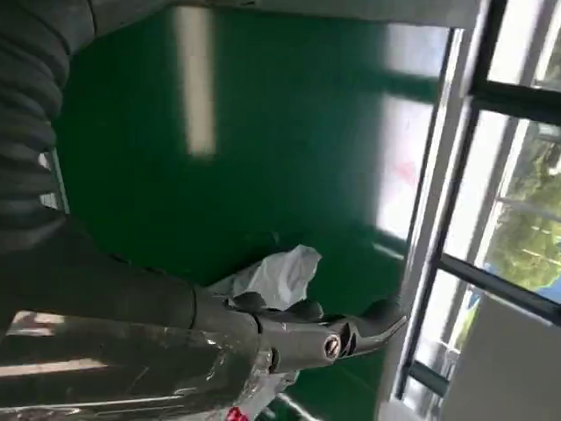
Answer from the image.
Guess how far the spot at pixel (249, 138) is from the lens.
Roughly 474 mm from the viewpoint.
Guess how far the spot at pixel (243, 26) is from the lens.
Roughly 407 mm from the viewpoint.
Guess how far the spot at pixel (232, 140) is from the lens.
Roughly 459 mm from the viewpoint.
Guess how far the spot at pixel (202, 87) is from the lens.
Roughly 409 mm from the viewpoint.
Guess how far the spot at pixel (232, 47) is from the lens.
Roughly 411 mm from the viewpoint.
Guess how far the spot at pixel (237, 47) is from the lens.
Roughly 414 mm from the viewpoint.
